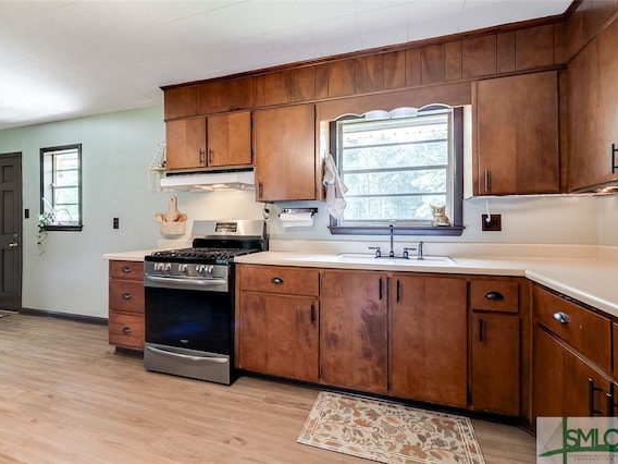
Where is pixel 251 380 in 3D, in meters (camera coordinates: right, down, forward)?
(-0.43, 1.11, 2.33)

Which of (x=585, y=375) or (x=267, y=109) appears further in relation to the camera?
(x=267, y=109)

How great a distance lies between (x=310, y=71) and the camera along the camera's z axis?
7.97 feet

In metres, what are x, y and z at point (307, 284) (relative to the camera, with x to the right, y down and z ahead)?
(-0.01, 0.36, 2.14)

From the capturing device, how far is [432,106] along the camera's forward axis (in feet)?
7.20

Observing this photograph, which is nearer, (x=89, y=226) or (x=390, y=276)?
(x=390, y=276)

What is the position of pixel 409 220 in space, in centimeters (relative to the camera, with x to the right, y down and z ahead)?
(81, -9, 257)

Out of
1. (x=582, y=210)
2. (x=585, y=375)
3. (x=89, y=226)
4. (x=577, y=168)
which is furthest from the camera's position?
(x=89, y=226)

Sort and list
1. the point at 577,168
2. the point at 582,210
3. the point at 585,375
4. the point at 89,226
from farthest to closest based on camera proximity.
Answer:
the point at 89,226 → the point at 582,210 → the point at 577,168 → the point at 585,375

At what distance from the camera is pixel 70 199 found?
382cm

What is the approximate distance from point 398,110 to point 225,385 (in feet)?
7.68

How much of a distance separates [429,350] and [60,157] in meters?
4.66

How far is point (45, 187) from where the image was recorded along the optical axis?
3887 millimetres

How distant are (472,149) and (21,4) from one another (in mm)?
2877

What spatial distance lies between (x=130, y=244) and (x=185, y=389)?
6.44 ft

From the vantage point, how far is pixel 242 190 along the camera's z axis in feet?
9.72

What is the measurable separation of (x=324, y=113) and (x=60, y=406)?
2.69 metres

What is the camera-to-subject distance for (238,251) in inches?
105

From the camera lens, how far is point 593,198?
2.17 m

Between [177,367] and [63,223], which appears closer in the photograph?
[177,367]

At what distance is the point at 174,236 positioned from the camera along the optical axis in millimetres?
3214

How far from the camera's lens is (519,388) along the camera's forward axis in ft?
5.87

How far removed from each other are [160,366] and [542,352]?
2.52m
